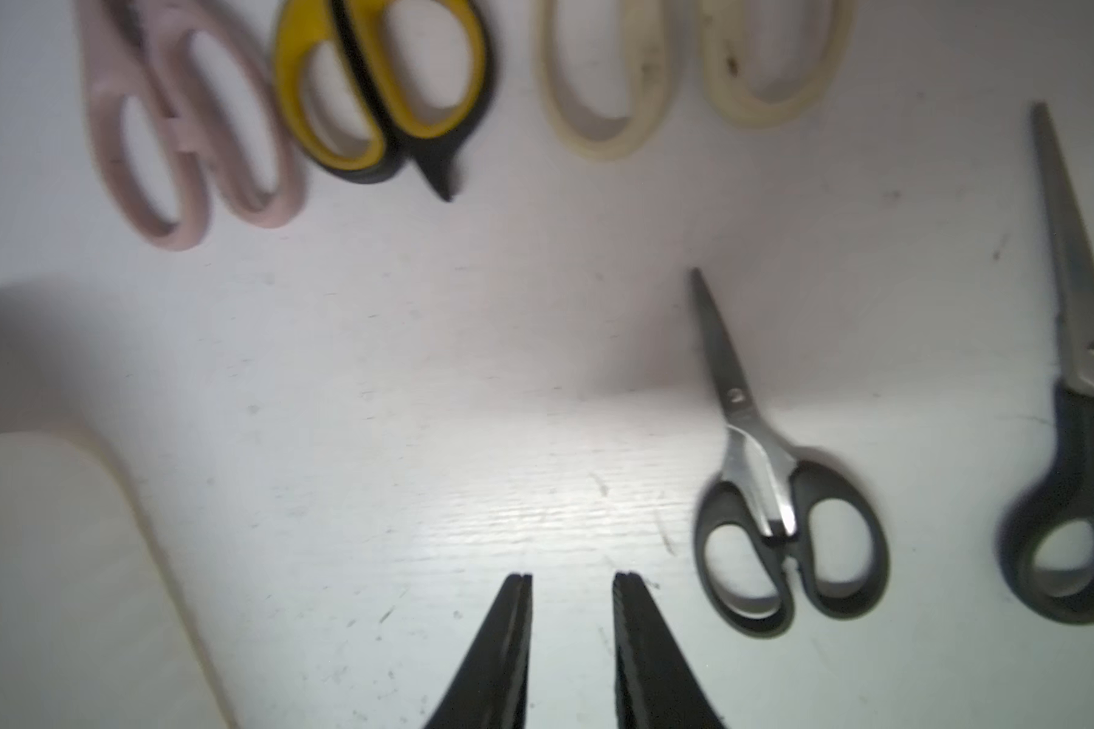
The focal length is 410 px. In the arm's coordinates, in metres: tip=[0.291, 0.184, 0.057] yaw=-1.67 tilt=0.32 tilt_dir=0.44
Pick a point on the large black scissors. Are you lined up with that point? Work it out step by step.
Large black scissors: pixel (799, 484)
Spot straight below the gripper: (589, 492)
Offset right in the image ≈ 0.066 m
Offset up in the image ≈ 0.010 m
Image right, in the arm's axes = (cos(yaw), sin(yaw)) = (cos(-1.67), sin(-1.67)) = (-0.099, -0.995)
Image up, in the arm's axes = (-sin(yaw), cos(yaw)) = (0.995, -0.099)
Move = offset right × image right + offset up × image up = 0.066 × (-0.099, -0.995) + 0.010 × (0.995, -0.099) = (0.003, -0.067) m
Goal = tip + move = (0.291, 0.184) + (0.003, -0.067) = (0.294, 0.117) m
Distance to move = √(0.003² + (-0.067)²) = 0.067 m
Lined up (within 0.02 m)? 0.067 ≥ 0.02, so no
